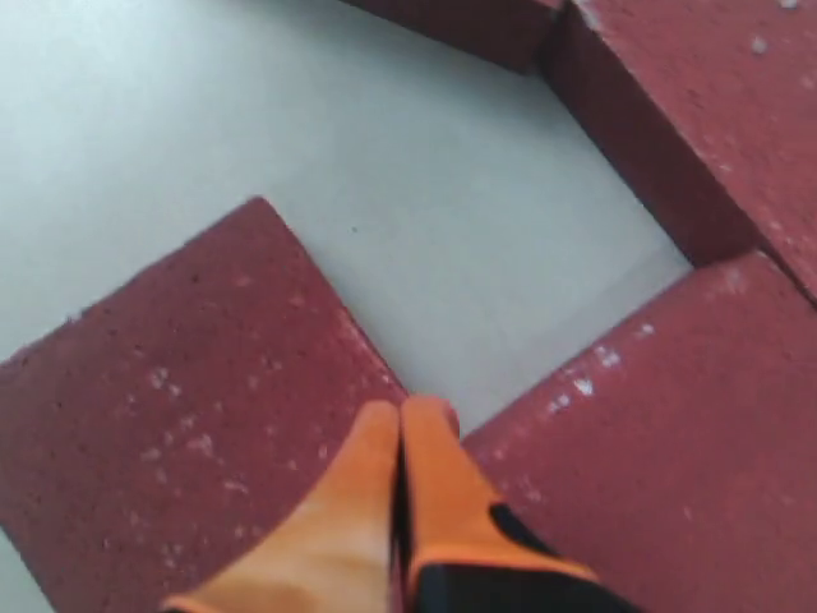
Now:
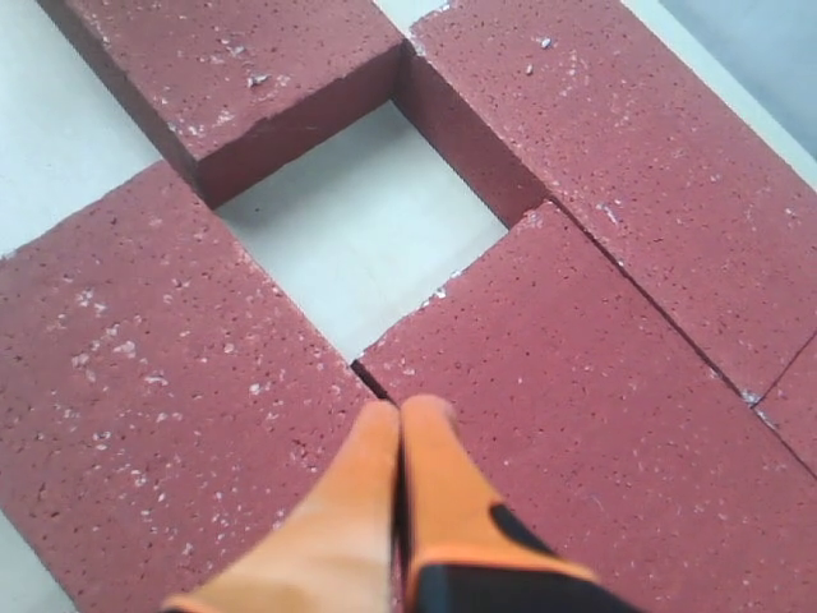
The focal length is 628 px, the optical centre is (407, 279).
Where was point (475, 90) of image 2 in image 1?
[670, 81]
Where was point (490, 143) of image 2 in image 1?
[683, 158]
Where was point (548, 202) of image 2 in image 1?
[760, 254]
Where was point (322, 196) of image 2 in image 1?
[447, 207]
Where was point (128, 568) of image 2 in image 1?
out of view
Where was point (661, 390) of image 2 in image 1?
out of view
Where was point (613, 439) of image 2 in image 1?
out of view
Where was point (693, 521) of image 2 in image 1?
out of view
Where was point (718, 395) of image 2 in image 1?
out of view
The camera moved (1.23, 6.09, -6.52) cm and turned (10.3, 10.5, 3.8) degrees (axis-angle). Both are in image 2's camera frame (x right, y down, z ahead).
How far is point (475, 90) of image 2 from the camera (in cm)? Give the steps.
Same point in image 1: (670, 81)
Lens distortion: small
With the camera's turn undone = (670, 81) rotated by (-10.3, -10.5, -3.8) degrees = (527, 195)
Shift in y = 195 - 90 = 105 px
Pixels from centre = 195 - 279 = -84 px
Depth = (focal length * move down - pixels from centre * move ahead) / shift = (628 * 6.09 - (-84) * (-6.52)) / 105 = (3824.52 - 547.68) / 105 = 3276.84 / 105 = 31.2 cm
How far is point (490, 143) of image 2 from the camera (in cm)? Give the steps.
Same point in image 1: (683, 158)
Lens distortion: small
With the camera's turn undone = (683, 158) rotated by (-10.3, -10.5, -3.8) degrees = (546, 263)
Shift in y = 263 - 143 = 120 px
Pixels from centre = 263 - 279 = -16 px
Depth = (focal length * move down - pixels from centre * move ahead) / shift = (628 * 6.09 - (-16) * (-6.52)) / 120 = (3824.52 - 104.32) / 120 = 3720.2 / 120 = 31.0 cm
